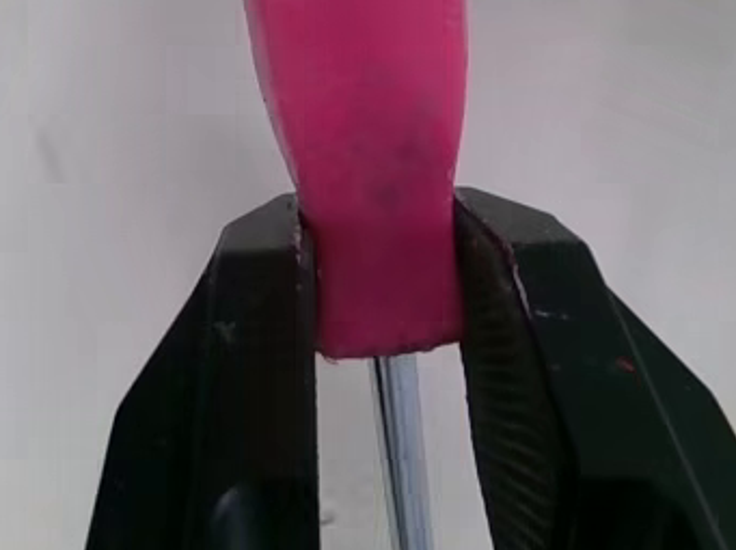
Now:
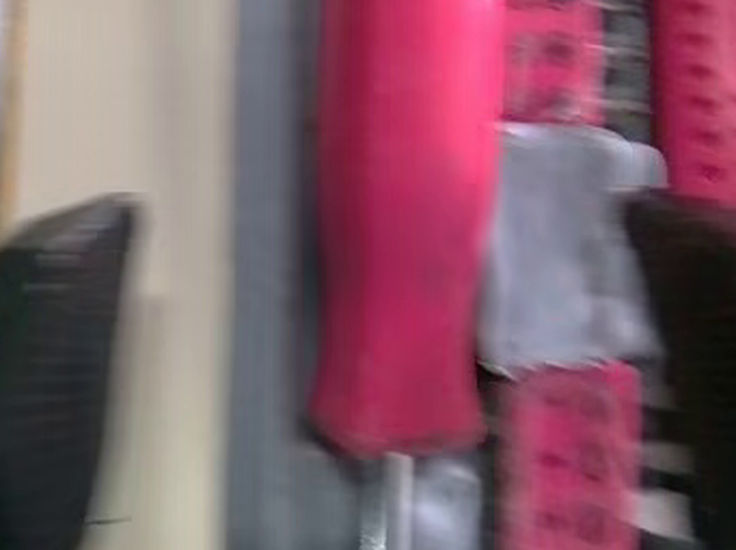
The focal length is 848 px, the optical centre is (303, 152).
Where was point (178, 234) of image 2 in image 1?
out of view
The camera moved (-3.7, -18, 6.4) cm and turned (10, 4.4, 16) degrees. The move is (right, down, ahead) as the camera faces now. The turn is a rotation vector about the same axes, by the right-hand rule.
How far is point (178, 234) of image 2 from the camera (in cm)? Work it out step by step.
Match in image 1: out of view, so can't triangulate
Depth ≈ 12.7 cm
